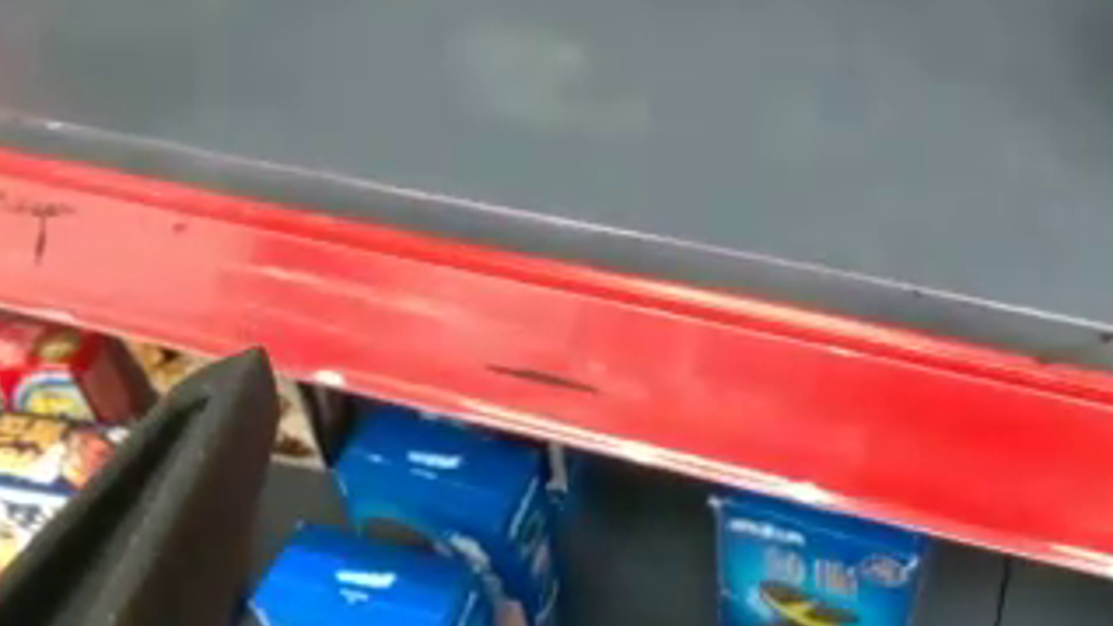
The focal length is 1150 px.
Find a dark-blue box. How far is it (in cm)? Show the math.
Location: (813, 564)
Edges: (719, 563), (912, 609)
Span in the image = √((912 - 719)² + (609 - 563)²) = 198 px
Actual span ≈ 9.7 cm
Depth = focal length × actual span / span in the image = 1150 × 9.7 / 198 = 56.3 cm
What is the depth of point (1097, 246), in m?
0.234
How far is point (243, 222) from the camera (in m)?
0.262
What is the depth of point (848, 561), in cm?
54.6
